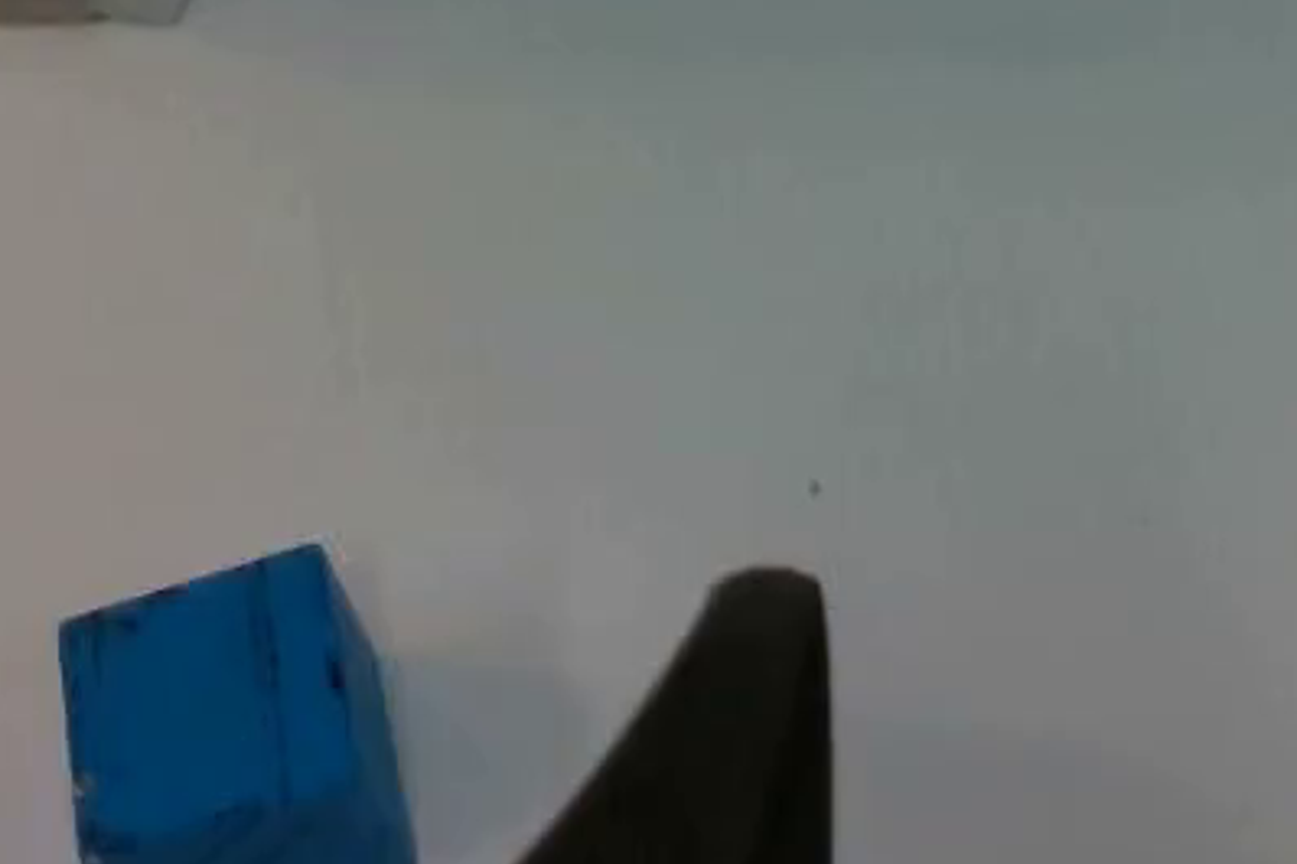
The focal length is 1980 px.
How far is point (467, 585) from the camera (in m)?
0.428
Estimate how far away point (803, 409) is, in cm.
45.5
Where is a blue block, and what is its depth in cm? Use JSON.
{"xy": [226, 731], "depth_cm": 35.8}
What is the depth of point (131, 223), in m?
0.491
